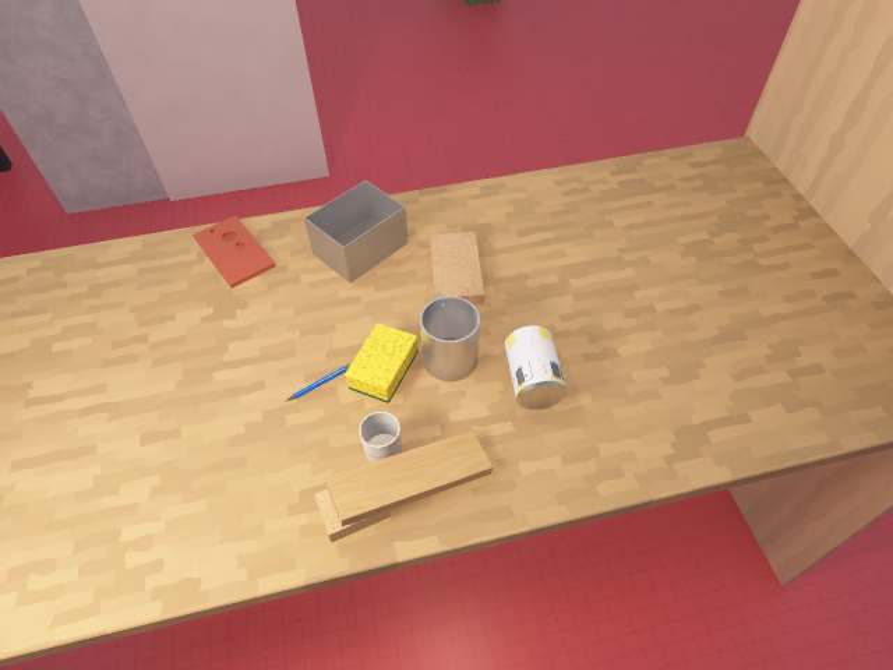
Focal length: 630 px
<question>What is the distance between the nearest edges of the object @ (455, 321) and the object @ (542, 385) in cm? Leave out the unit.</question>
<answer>4</answer>
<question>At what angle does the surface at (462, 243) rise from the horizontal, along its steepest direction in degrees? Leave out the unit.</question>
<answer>0</answer>
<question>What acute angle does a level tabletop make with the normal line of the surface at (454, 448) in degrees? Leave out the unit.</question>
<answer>80</answer>
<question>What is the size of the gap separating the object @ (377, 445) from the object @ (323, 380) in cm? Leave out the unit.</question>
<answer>12</answer>
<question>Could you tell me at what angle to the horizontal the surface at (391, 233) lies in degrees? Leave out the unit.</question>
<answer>90</answer>
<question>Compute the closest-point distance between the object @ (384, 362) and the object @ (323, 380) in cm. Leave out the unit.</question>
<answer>1</answer>
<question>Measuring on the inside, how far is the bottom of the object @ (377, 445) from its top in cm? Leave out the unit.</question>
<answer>6</answer>
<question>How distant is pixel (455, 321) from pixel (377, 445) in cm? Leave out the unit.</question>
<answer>23</answer>
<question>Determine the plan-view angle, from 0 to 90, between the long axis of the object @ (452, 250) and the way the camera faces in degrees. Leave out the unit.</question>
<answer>3</answer>
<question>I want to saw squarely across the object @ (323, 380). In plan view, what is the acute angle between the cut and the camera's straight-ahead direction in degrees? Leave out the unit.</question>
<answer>35</answer>
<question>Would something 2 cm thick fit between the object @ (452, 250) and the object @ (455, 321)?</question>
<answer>yes</answer>
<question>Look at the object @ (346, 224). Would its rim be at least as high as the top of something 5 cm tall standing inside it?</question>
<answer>yes</answer>
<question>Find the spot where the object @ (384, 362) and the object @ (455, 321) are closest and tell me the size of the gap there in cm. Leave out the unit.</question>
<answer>1</answer>
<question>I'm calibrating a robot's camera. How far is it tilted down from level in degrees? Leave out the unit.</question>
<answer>52</answer>
